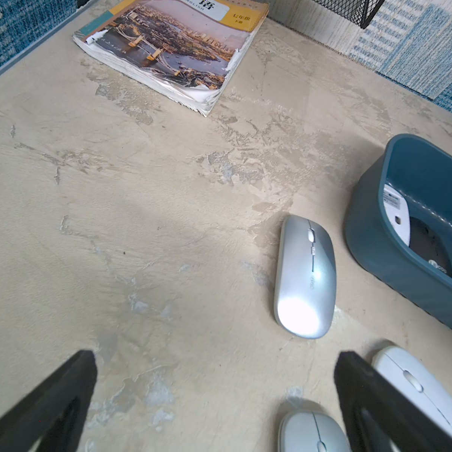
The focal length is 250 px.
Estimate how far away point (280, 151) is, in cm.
31.1
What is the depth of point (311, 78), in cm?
39.6
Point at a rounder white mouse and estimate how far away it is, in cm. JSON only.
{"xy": [394, 363], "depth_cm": 21.9}
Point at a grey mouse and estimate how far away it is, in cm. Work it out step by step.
Position in the image: (304, 302)
Opposite edges: (301, 336), (311, 221)
Apparent size = √((311 − 301)² + (336 − 221)²) = 115 px
Real size ≈ 10.3 cm
Distance from the camera = focal length × real size ÷ apparent size = 250 × 10.3 ÷ 115 = 22.4 cm
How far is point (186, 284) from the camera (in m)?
0.215
